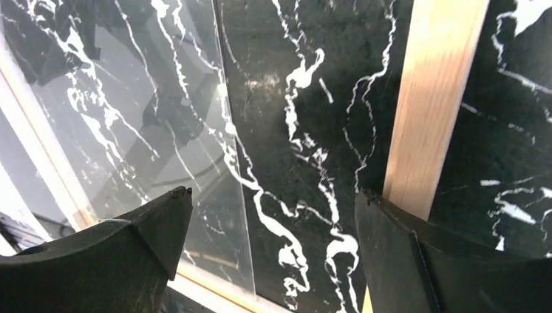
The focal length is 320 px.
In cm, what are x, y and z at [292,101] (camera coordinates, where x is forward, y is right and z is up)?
(14.8, 0.8, 2.5)

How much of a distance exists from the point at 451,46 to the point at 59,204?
0.42 meters

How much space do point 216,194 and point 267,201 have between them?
42 mm

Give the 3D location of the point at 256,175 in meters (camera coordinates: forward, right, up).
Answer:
(0.188, -0.011, -0.011)

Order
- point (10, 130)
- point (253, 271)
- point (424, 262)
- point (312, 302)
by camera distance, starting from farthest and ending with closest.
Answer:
point (10, 130) > point (253, 271) > point (312, 302) > point (424, 262)

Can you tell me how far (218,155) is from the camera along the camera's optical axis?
195 millimetres

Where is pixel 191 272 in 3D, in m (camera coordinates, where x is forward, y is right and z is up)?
(0.305, -0.080, -0.110)

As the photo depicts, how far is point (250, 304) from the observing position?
274 millimetres

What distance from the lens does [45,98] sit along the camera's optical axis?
0.27 meters

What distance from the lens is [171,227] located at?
12.4cm

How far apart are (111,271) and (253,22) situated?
0.11 meters

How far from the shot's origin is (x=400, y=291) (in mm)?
90

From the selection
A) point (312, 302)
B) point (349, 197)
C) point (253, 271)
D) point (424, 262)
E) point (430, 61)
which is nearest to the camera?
point (424, 262)

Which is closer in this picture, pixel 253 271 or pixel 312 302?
pixel 312 302

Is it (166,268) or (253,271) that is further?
(253,271)

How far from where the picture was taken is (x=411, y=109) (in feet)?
0.37

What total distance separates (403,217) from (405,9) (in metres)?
0.07

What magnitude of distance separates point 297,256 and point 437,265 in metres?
0.15

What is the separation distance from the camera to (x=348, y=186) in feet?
0.52

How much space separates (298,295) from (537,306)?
207 millimetres

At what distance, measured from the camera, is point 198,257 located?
0.936ft

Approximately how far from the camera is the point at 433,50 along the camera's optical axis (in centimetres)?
10.1

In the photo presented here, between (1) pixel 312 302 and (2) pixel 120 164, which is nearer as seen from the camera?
(1) pixel 312 302
